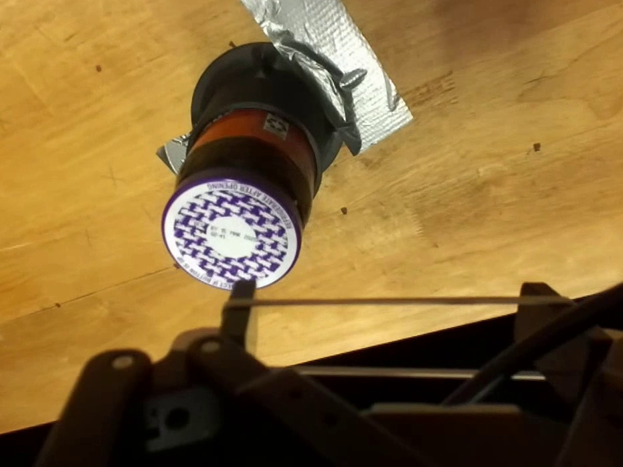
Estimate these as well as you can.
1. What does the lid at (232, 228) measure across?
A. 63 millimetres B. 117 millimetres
A
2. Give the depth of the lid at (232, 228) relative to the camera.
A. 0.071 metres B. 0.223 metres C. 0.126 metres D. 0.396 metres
B
